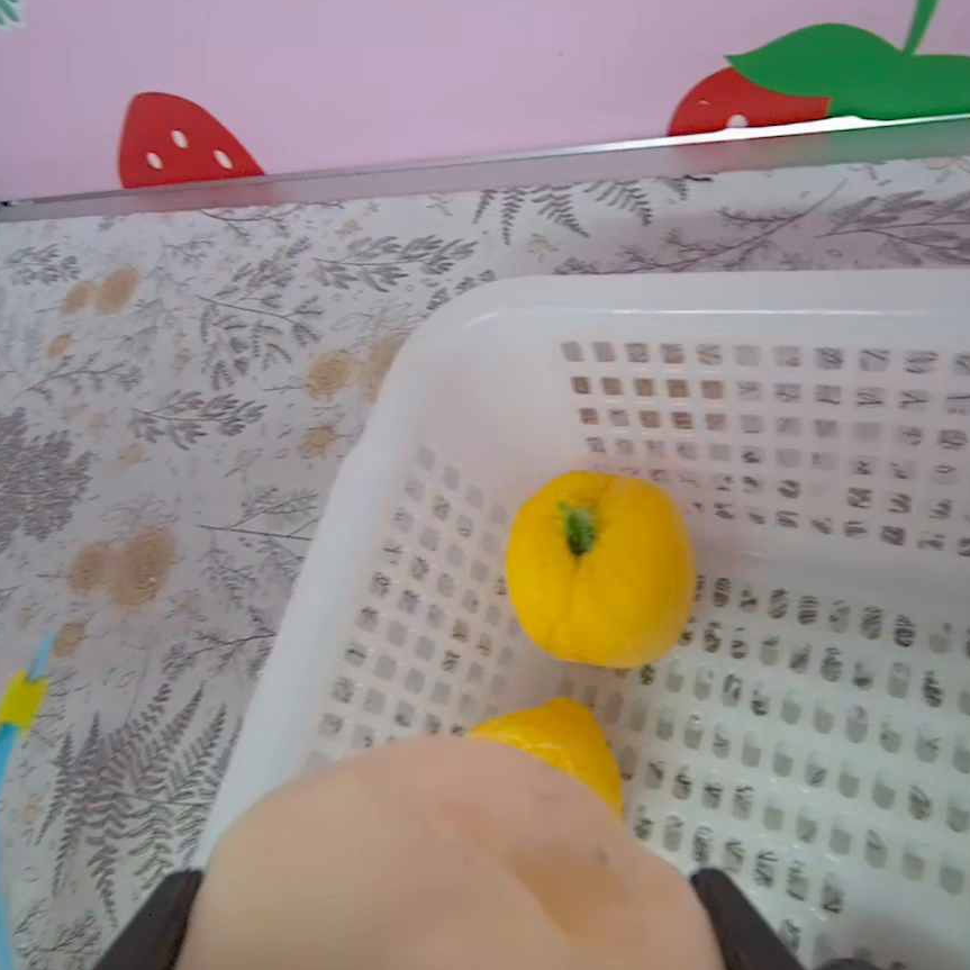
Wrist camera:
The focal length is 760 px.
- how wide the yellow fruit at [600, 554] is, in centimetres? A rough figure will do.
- 6 centimetres
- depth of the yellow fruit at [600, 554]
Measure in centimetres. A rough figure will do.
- 24 centimetres
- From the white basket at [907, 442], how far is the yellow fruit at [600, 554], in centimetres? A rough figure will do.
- 9 centimetres
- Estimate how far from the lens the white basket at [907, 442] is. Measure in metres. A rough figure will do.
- 0.22 metres
